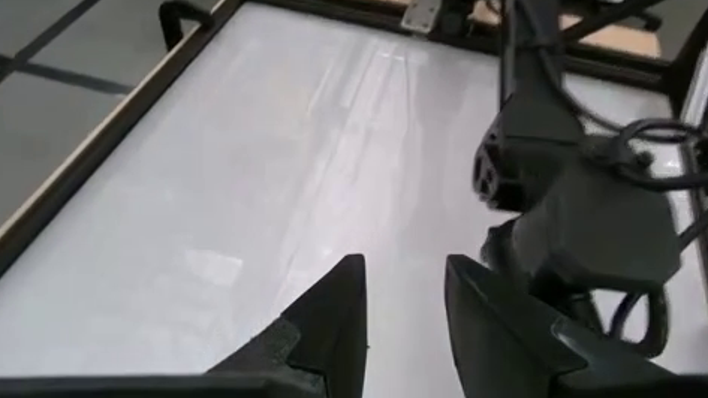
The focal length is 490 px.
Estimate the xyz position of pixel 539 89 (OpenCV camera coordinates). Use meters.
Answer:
(0.138, -0.082, 0.358)

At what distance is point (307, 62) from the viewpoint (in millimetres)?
760

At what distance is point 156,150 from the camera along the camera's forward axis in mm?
613

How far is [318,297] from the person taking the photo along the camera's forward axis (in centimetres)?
8.4

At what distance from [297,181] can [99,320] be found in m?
0.259

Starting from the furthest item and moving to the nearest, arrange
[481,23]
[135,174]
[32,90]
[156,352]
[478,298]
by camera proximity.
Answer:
1. [32,90]
2. [481,23]
3. [135,174]
4. [156,352]
5. [478,298]

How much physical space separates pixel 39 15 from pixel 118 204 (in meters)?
1.835

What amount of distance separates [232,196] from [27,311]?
23.1 cm

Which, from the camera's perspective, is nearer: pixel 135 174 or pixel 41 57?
pixel 135 174

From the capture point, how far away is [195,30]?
728mm

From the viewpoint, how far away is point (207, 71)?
72.0 cm

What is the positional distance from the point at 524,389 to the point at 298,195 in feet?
1.741

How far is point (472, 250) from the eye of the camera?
1.825ft

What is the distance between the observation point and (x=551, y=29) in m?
0.386

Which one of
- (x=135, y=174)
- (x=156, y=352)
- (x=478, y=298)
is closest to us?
(x=478, y=298)

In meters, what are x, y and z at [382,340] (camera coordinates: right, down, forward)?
(0.028, 0.139, 0.478)

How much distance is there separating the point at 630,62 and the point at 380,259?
534 millimetres

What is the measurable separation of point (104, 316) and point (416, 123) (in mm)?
458

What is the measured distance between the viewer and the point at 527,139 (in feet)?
1.081

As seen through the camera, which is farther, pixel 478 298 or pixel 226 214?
pixel 226 214

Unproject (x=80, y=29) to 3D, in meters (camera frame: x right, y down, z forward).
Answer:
(-1.067, -0.663, 1.880)

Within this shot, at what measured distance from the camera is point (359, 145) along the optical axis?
0.652 m

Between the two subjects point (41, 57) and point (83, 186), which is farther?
point (41, 57)
